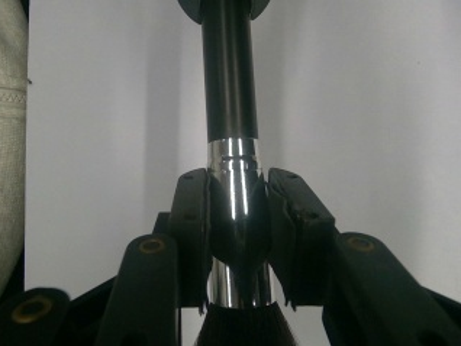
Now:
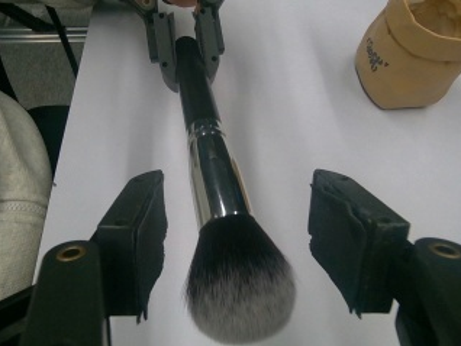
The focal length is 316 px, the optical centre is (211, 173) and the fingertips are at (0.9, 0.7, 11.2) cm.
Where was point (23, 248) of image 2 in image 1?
[14, 148]
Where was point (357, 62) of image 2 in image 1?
out of view
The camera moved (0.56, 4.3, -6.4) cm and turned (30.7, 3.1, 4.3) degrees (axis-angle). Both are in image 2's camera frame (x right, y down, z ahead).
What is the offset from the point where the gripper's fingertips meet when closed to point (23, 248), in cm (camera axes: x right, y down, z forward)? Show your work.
Same point in image 1: (14, 148)
Lens distortion: small
With the camera's turn undone = (14, 148) rotated by (-30.7, -3.1, -4.3) degrees = (-33, 350)
Disparity in y = 350 - 248 = 102 px
Pixels from centre = 350 - 173 = 177 px
Depth = (focal length * move down - pixels from centre * move ahead) / disparity = (316 * 4.3 - 177 * (-6.4)) / 102 = (1358.8 - (-1132.8)) / 102 = 2491.6 / 102 = 24.4 cm
Right of the camera = (x - centre x) * depth / focal length = (23 - 211) * 24.4 / 316 = -14.5 cm
Down from the camera = (y - centre y) * depth / focal length = (248 - 173) * 24.4 / 316 = 5.8 cm
From the fingertips = (right, down, depth) - fingertips = (-14.5, 5.8, 24.4) - (0.9, 0.7, 11.2) = (-15.4, 5.1, 13.2) cm
Between the fingers? no
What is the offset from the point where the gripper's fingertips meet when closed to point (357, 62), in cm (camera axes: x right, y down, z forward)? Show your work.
Same point in image 1: out of view, so can't triangulate
Depth by eye: about 28.5 cm
Right of the camera: about 13.3 cm
Down from the camera: about -10.1 cm
From the fingertips = (right, down, depth) - fingertips = (13.3, -10.1, 28.5) - (0.9, 0.7, 11.2) = (12.4, -10.8, 17.3) cm
Between the fingers? no
